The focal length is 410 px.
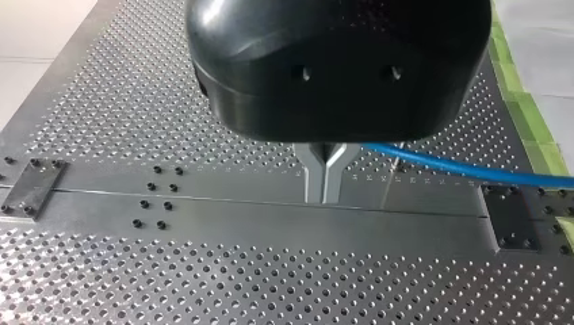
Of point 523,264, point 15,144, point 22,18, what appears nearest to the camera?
point 523,264

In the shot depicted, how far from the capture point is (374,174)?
22.88 inches

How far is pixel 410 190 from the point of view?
563 millimetres

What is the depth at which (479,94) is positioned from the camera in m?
0.698

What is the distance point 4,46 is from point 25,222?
0.449 meters

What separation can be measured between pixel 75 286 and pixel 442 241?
0.435 meters

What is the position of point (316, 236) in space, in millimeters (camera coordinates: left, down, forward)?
(-31, 76, 513)

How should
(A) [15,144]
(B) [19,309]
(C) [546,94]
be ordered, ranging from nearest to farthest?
(B) [19,309]
(A) [15,144]
(C) [546,94]

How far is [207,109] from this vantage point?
0.664 meters

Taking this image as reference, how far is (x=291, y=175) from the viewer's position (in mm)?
576

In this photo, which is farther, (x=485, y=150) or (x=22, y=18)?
(x=22, y=18)

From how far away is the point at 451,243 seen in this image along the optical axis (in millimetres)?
510

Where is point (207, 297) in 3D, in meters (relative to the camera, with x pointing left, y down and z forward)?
(0.093, 0.136, 0.458)

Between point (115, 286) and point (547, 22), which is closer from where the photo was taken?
point (115, 286)

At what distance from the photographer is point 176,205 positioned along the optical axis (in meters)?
0.540

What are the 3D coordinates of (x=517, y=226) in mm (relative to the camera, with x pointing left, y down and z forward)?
(-286, 65, 523)

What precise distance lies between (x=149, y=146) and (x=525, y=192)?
21.05 inches

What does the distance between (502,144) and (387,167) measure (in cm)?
18.7

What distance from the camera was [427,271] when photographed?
0.485 m

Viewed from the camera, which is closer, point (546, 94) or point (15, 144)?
point (15, 144)

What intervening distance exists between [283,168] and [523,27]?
628 millimetres

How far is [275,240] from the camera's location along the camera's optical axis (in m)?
0.508

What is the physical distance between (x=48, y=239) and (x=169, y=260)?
6.13 inches
